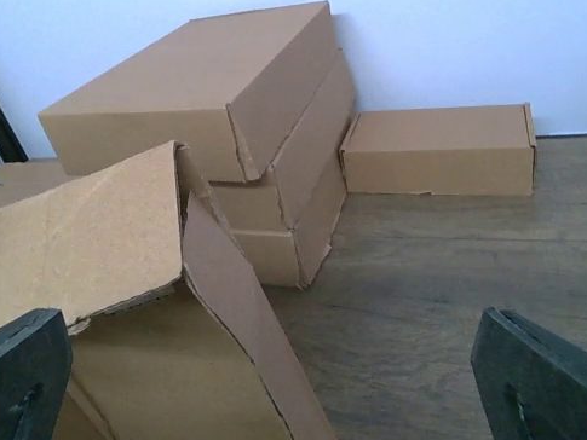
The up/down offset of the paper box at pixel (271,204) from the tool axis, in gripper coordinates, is 11.1 centimetres down.
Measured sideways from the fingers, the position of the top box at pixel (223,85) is 3.5 centimetres left.
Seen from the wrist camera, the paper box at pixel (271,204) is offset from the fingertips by 0.2 centimetres right.
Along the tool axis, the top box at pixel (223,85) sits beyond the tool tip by 27.3 centimetres.
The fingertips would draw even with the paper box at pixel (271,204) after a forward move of 25.2 centimetres.
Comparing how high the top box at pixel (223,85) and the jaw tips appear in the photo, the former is higher.
